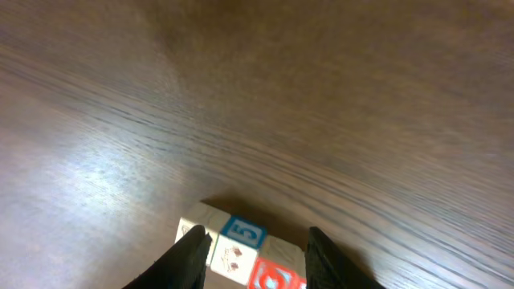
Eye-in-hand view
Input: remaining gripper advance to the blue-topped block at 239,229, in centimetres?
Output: The blue-topped block at 239,229 is 8.0 centimetres ahead.
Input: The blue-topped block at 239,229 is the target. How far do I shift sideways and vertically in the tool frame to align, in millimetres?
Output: Move 12 millimetres left and 69 millimetres down.
